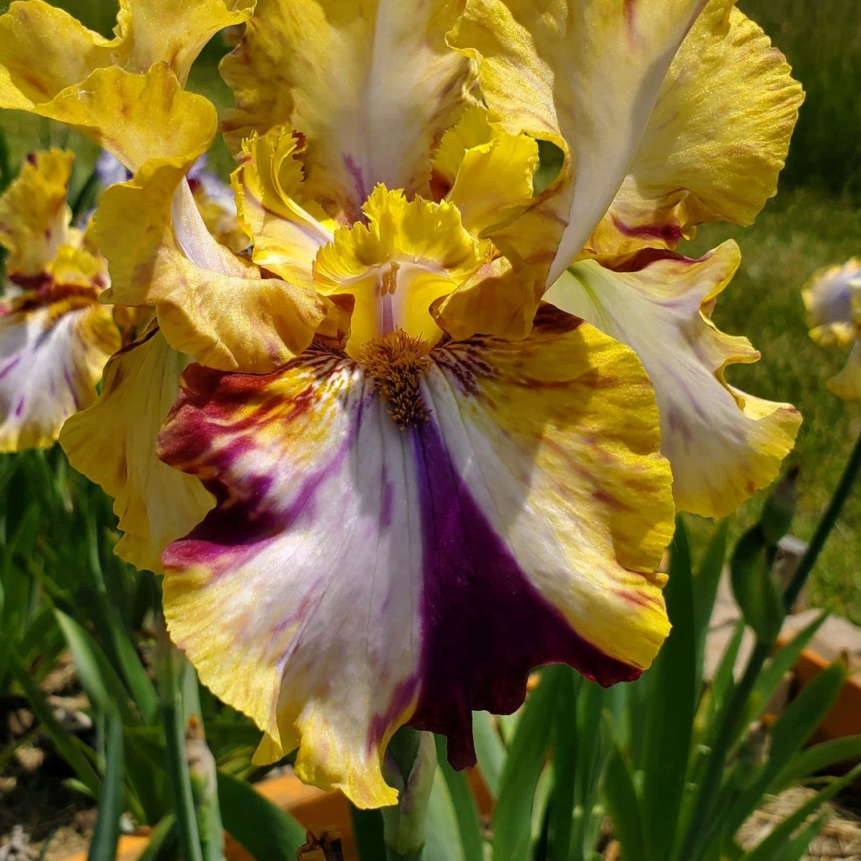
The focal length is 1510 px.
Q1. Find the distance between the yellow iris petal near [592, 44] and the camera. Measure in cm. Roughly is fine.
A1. 25

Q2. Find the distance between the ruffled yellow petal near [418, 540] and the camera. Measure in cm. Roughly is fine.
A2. 24

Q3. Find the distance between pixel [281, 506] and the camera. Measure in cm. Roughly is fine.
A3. 23

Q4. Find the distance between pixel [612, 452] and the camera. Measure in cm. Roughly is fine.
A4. 24

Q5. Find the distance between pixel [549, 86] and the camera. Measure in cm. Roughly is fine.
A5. 25

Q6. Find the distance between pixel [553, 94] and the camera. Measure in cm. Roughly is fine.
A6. 25

